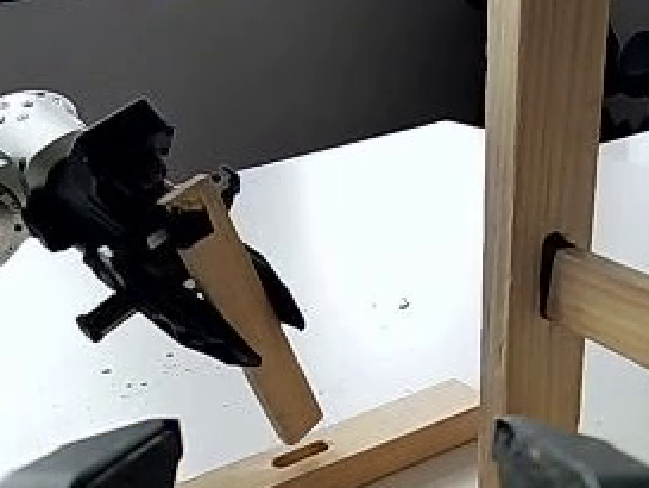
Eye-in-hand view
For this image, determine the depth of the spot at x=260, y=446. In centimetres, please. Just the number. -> 38.7
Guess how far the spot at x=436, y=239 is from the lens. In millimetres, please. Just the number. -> 640
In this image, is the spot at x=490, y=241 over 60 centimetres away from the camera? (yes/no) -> no
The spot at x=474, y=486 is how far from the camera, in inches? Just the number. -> 13.0
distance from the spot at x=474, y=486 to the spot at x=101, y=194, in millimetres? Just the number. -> 217
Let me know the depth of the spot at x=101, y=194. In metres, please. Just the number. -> 0.334
